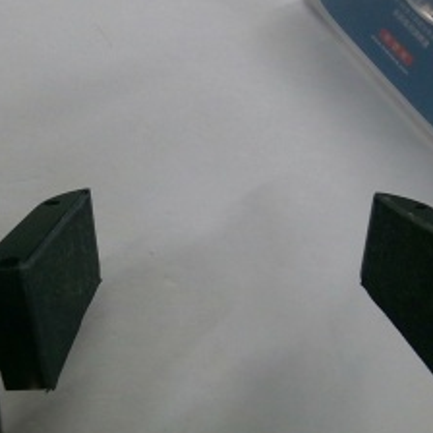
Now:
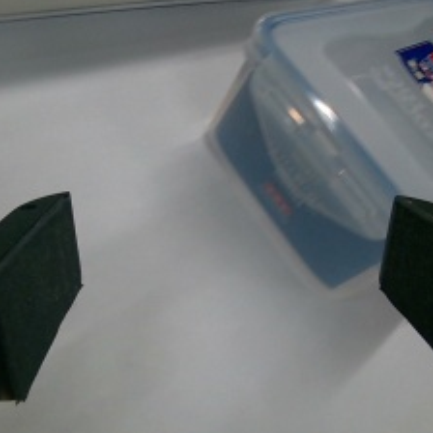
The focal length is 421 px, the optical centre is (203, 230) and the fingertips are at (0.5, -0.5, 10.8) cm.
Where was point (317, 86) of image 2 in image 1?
out of view
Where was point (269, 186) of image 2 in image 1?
[385, 33]
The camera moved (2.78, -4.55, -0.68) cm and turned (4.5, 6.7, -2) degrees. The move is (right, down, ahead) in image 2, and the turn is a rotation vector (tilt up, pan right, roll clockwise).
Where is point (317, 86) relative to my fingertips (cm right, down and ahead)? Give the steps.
Match in image 1: out of view, so can't triangulate
Depth by eye ≈ 16.8 cm
Right of the camera = (x - centre x) × depth / focal length = (317 - 203) × 16.8 / 421 = 4.5 cm
Down from the camera = (y - centre y) × depth / focal length = (86 - 230) × 16.8 / 421 = -5.7 cm
Offset = (right, down, depth) - fingertips = (4.5, -5.7, 16.8) - (0.5, -0.5, 10.8) = (4.0, -5.2, 6.0) cm
Would the fingertips close on that exact spot? no
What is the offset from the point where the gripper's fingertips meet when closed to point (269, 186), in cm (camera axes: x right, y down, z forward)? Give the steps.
Match in image 1: (385, 33)
Lens distortion: small
With the camera's turn undone = (385, 33) rotated by (-4.5, -6.7, 2) degrees = (330, 84)
Shift in y = 84 - 186 = -102 px
Pixels from centre = 84 - 230 = -146 px
Depth = (focal length × move down - pixels from centre × move ahead) / shift = (421 × (-4.55) - (-146) × (-0.68)) / (-102) = (-1915.55 - 99.28) / (-102) = -2014.83 / (-102) = 19.8 cm
Right of the camera = (x - centre x) × depth / focal length = (269 - 203) × 19.8 / 421 = 3.1 cm
Down from the camera = (y - centre y) × depth / focal length = (186 - 230) × 19.8 / 421 = -2.1 cm
Offset = (right, down, depth) - fingertips = (3.1, -2.1, 19.8) - (0.5, -0.5, 10.8) = (2.6, -1.6, 9.0) cm
Would the fingertips close on that exact spot? no
